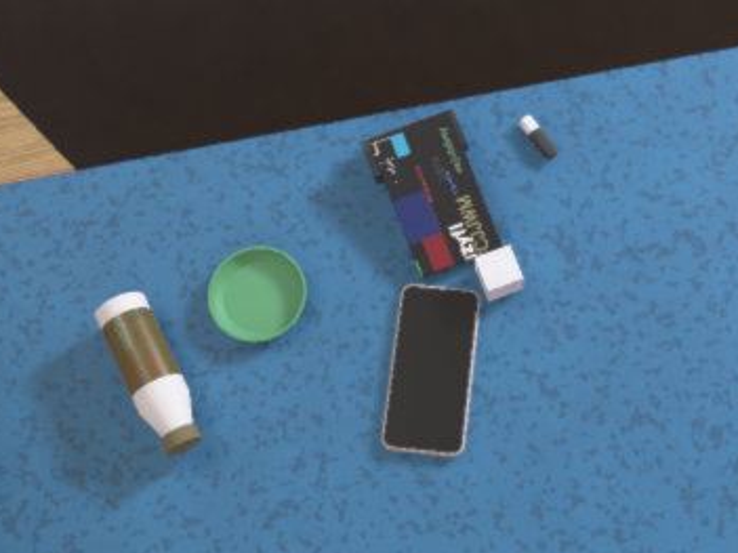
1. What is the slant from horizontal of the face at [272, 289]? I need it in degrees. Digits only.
0
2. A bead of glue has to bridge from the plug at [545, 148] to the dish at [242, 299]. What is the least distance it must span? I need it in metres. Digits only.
0.235
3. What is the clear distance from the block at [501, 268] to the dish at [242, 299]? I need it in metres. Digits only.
0.147
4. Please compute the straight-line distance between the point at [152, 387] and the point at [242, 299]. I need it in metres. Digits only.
0.112
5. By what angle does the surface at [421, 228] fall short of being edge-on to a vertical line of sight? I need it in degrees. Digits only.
79
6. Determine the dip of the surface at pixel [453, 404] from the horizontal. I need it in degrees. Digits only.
0
